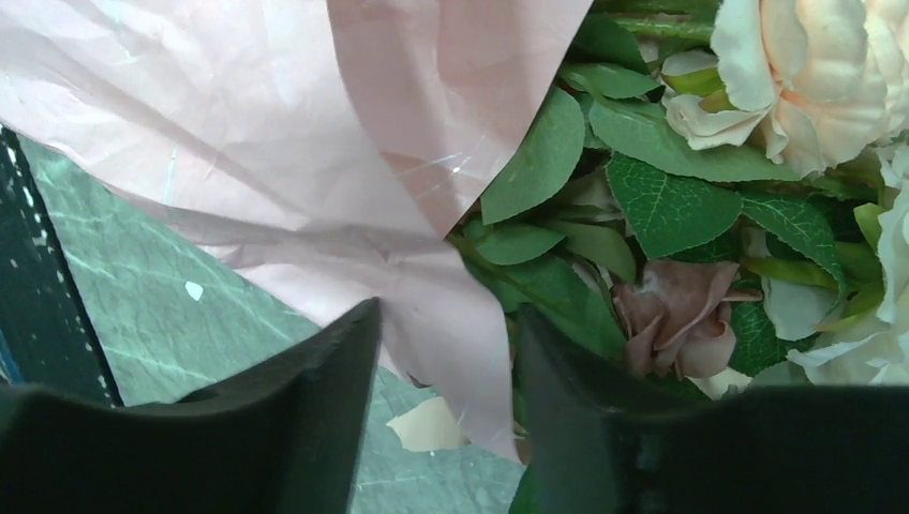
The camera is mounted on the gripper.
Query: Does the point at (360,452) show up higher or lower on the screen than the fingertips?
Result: lower
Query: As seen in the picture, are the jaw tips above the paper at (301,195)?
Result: no
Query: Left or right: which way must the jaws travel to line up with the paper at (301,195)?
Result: left
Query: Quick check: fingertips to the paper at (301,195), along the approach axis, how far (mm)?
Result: 19 millimeters
